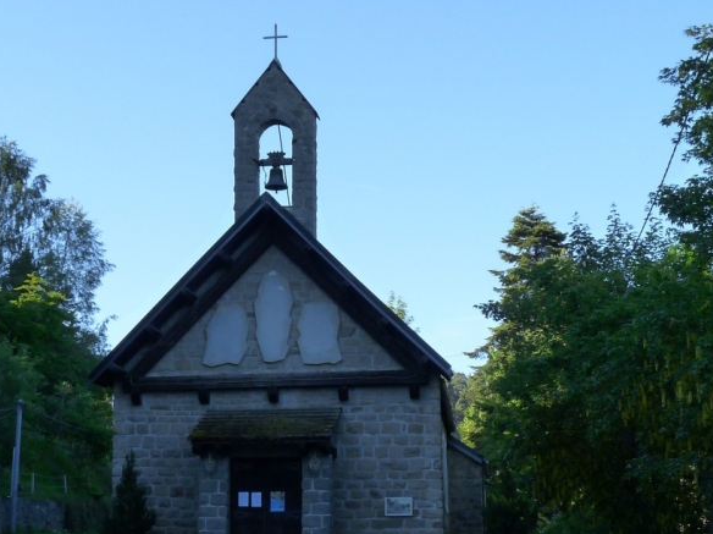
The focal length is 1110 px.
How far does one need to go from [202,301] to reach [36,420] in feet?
89.0

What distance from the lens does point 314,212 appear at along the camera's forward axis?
23567 mm

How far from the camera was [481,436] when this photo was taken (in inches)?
2008

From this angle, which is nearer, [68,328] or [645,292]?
[645,292]

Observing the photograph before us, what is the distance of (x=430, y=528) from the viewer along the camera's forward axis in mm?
21807

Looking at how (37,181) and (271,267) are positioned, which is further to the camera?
(37,181)

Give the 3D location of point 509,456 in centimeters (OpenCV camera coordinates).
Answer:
(350, 433, 2556)

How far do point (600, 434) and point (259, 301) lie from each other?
757 centimetres

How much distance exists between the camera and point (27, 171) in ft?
192

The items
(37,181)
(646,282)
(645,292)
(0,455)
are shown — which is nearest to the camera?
(645,292)

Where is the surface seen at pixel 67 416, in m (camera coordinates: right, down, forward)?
(-13.32, 6.87, 50.95)

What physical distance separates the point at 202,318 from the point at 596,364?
26.5ft

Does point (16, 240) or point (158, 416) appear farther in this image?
point (16, 240)

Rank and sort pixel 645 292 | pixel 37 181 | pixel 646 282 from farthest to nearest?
1. pixel 37 181
2. pixel 646 282
3. pixel 645 292

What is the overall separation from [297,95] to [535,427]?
9.07m

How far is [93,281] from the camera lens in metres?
62.2

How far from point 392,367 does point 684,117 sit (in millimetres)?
7959

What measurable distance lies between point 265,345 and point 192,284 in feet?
6.77

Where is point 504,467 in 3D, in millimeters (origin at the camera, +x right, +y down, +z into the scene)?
(3492, 4716, 26300)

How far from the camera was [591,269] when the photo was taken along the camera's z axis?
1060 inches

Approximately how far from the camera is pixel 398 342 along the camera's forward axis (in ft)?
73.7

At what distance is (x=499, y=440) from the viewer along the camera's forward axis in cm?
2851

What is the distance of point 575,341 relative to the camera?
2333 centimetres
